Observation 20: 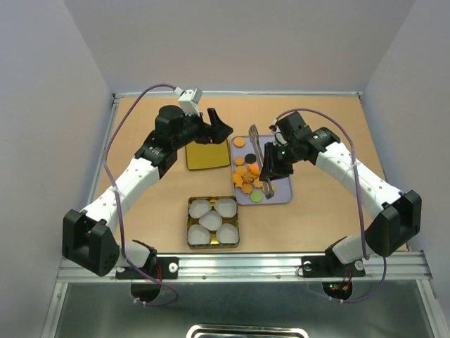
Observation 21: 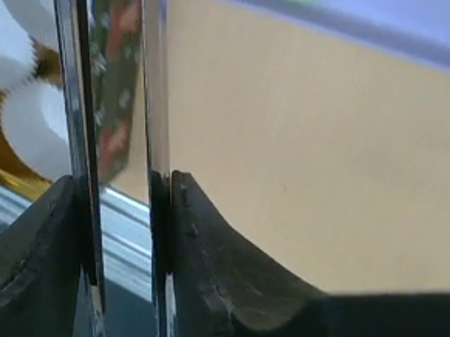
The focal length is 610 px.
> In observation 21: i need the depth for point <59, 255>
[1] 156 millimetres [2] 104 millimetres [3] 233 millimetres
2
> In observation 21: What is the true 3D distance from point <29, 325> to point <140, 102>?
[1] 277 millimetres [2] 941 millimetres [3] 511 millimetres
1
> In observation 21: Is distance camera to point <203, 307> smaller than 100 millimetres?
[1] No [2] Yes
2
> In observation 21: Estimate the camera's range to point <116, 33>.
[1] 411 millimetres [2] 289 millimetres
2
